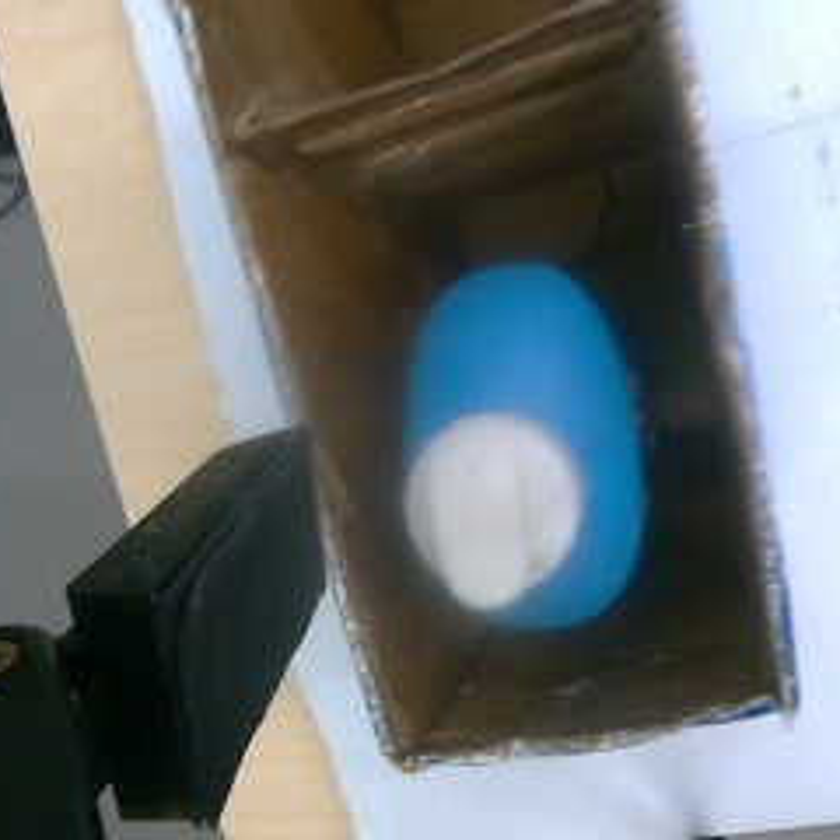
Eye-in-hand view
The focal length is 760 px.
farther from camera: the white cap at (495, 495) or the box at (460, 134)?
The box is deeper.
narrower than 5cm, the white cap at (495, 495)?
yep
